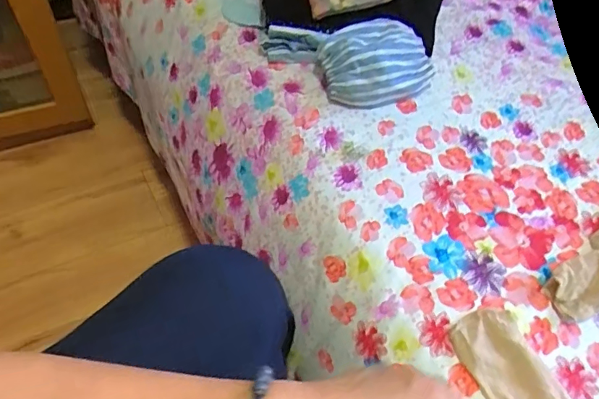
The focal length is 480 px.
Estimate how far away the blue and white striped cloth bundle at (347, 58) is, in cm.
56.1
